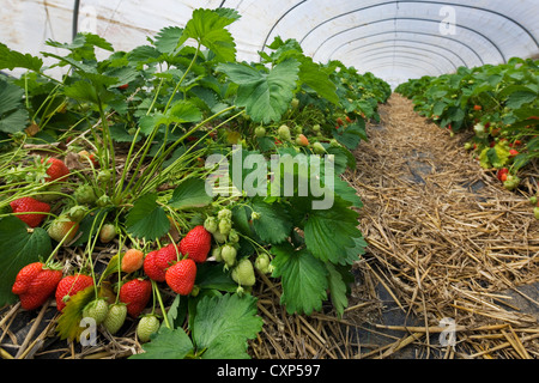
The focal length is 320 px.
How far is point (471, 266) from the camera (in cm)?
39.9
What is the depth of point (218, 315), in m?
0.265
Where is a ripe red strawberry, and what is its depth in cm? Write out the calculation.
Position in the image: (36, 284)
Opposite edges: (20, 299), (54, 267)
Size in the image = √((54 - 20)² + (299 - 267)²) = 47 px
Actual size ≈ 3.9 cm
Distance = focal length × actual size / size in the image = 320 × 3.9 / 47 = 26.6 cm
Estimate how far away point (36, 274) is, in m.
0.267
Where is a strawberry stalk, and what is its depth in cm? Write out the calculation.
Position in the image: (161, 304)
Opposite edges: (152, 280), (169, 328)
Size in the image = √((169 - 152)² + (328 - 280)²) = 51 px
Actual size ≈ 4.4 cm
Distance = focal length × actual size / size in the image = 320 × 4.4 / 51 = 27.6 cm
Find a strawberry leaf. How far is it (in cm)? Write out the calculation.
Position in the image: (264, 89)
Opposite edges: (217, 70), (292, 93)
Size in the image = √((292 - 217)² + (93 - 70)²) = 78 px
Actual size ≈ 8.2 cm
Distance = focal length × actual size / size in the image = 320 × 8.2 / 78 = 33.6 cm
